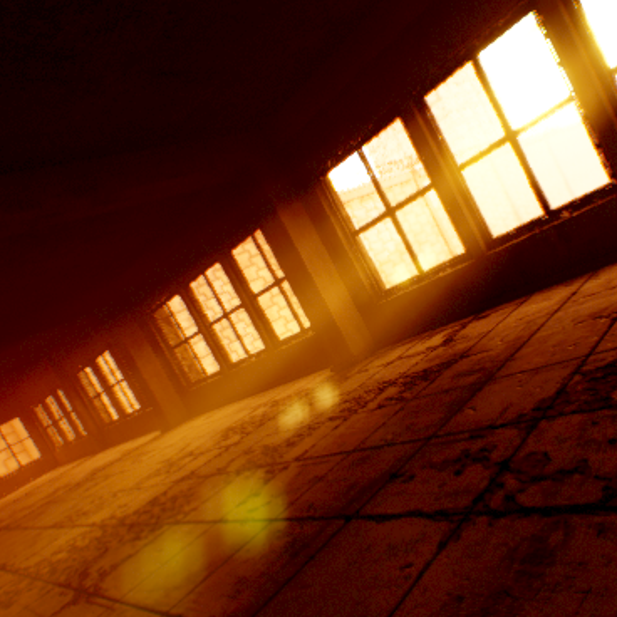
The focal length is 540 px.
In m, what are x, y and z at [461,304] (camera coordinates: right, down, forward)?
(1.49, -0.04, 5.02)

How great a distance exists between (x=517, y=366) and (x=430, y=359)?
4.20ft

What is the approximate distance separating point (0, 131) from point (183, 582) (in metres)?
3.02

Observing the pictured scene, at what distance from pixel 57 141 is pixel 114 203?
0.83 meters

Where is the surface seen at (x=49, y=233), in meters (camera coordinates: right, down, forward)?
(-2.59, -0.75, 5.85)

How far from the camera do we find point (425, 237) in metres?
64.7

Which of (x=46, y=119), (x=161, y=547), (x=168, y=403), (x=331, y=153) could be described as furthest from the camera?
(x=168, y=403)

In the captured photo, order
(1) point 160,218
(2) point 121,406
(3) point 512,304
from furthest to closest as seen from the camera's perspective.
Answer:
1. (2) point 121,406
2. (1) point 160,218
3. (3) point 512,304

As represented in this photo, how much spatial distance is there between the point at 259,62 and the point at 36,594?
4.00 metres

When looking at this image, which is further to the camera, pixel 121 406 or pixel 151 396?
pixel 121 406

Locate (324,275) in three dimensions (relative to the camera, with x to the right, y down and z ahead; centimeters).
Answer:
(20, -34, 576)

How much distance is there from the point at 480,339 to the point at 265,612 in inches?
99.9

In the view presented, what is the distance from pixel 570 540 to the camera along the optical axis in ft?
3.82

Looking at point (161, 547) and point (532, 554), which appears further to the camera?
point (161, 547)

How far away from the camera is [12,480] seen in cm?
1673

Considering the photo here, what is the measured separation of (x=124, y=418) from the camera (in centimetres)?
1240

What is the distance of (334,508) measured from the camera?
213 centimetres

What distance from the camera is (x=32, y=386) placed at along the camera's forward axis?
15.9 metres

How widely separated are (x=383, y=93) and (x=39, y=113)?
2.71m

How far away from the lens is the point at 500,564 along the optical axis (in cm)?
123

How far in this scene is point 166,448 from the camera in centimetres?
715

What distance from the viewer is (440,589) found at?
1.27 m

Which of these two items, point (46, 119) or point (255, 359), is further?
point (255, 359)
